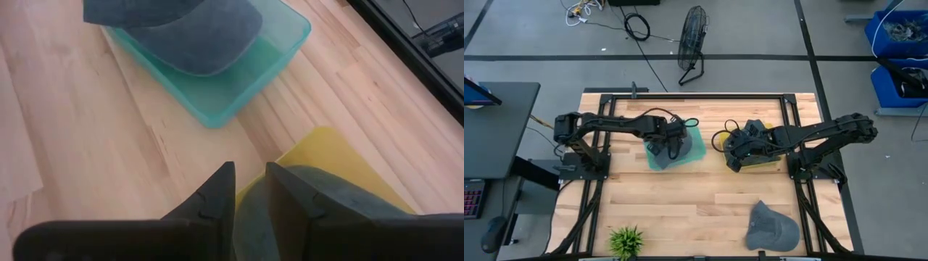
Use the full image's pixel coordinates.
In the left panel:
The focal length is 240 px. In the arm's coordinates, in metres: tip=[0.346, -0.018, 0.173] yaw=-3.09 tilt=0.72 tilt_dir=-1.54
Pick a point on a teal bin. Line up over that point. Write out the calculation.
Teal bin: pixel (239, 101)
Going straight down, the gripper lands at: (237, 201)
Gap right in the image ~ 0.004 m
Gap up in the image ~ 0.134 m
Image right, in the arm's axes = (cos(yaw), sin(yaw)) = (cos(-3.09), sin(-3.09)) = (-0.999, -0.052)
Image up, in the arm's axes = (-sin(yaw), cos(yaw)) = (0.052, -0.999)
Move = gap right * image right + gap up * image up = 0.004 * (-0.999, -0.052) + 0.134 * (0.052, -0.999) = (0.003, -0.134) m
Goal = tip + move = (0.346, -0.018) + (0.003, -0.134) = (0.349, -0.152) m
Length of the move = sqrt(0.003**2 + (-0.134)**2) = 0.134 m
Lined up to begin with (within 0.02 m)? 0.134 >= 0.02, so no
